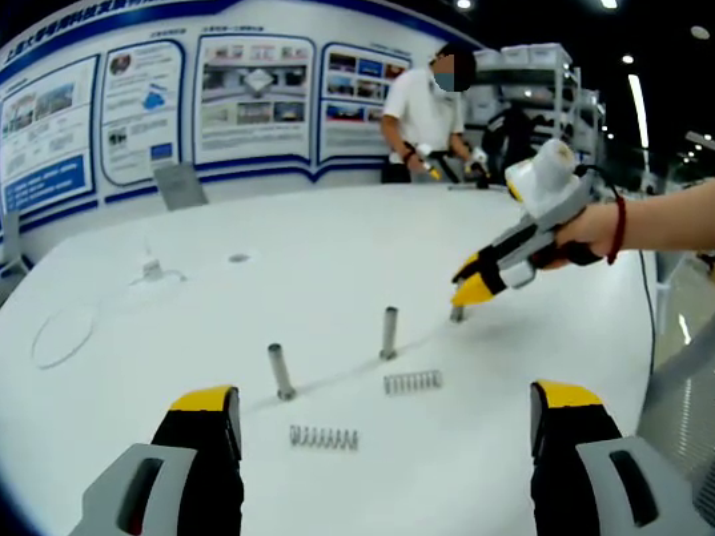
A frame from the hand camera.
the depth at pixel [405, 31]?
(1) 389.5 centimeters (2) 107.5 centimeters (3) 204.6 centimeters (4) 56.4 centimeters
3

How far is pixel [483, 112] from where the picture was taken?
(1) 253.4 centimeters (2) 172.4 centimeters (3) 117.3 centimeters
1

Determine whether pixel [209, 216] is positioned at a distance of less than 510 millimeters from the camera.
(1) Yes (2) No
2

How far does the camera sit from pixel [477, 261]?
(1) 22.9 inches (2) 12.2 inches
2

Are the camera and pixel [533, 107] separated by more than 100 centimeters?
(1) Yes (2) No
1

